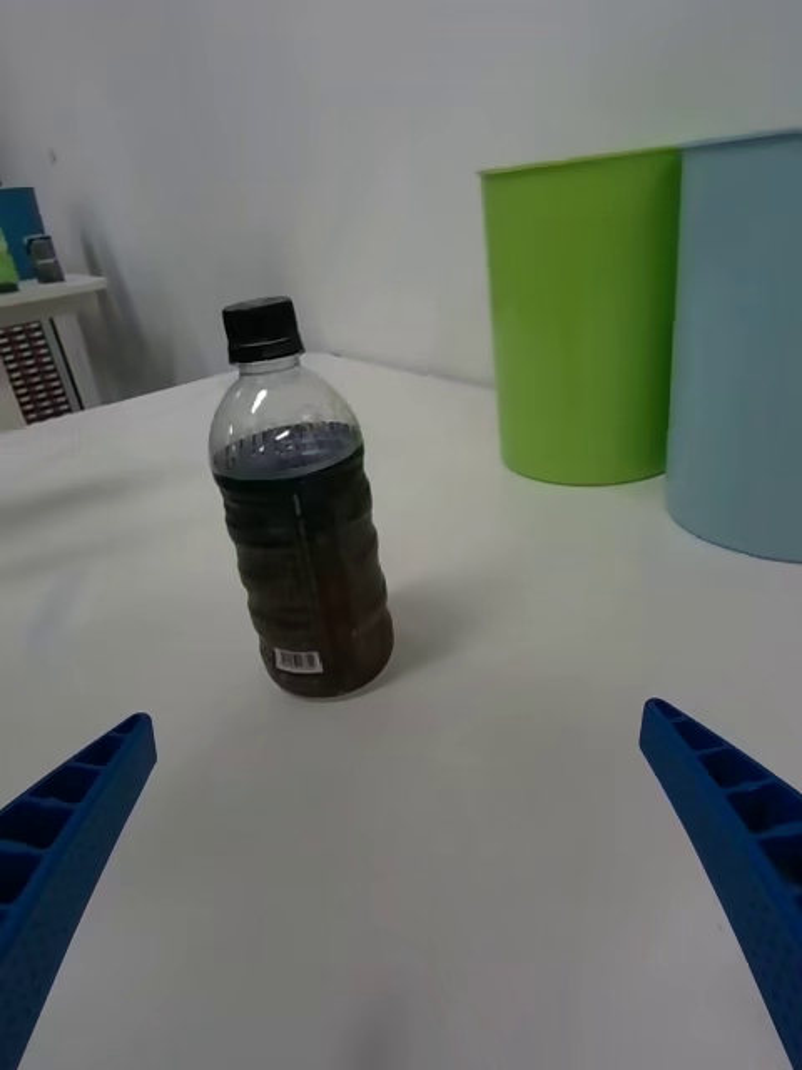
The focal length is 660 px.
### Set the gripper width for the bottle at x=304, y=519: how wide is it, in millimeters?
65 millimeters

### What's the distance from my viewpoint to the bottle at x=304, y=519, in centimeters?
28 centimeters

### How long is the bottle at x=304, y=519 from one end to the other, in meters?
0.18 meters

